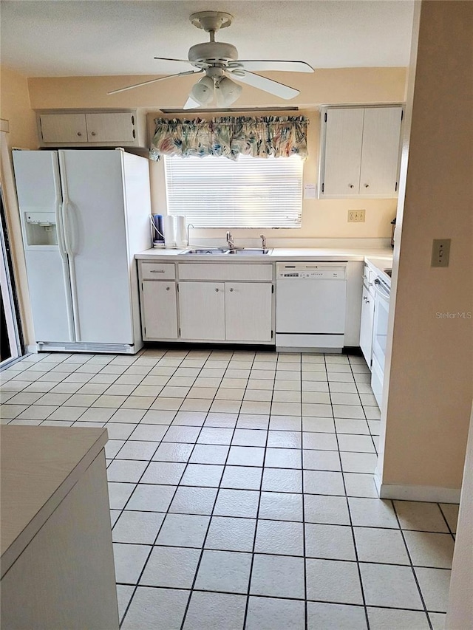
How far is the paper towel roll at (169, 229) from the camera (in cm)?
446.1
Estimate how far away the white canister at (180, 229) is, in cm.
445.3
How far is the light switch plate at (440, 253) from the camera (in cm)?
187.2
